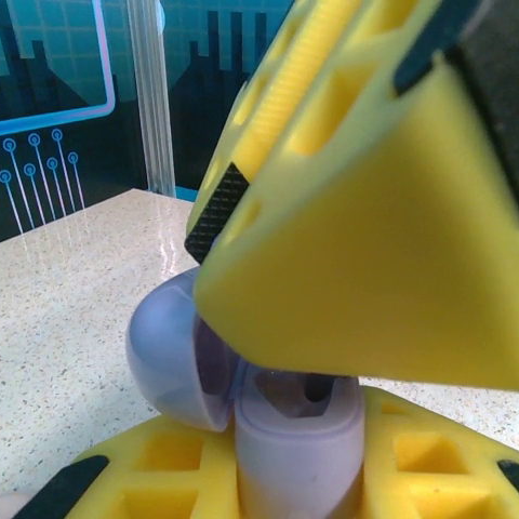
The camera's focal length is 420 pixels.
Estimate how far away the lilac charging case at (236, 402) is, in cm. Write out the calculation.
Actual span: about 4.3 cm
Opposite edges: (128, 328), (359, 486)
Span in pixels = sqrt((359 - 128)^2 + (486 - 328)^2) = 280 px
Distance = focal length * actual span / span in pixels = 420 * 4.3 / 280 = 6.5 cm
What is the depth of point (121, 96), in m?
0.715
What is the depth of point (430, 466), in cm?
7.1
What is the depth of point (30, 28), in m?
0.554
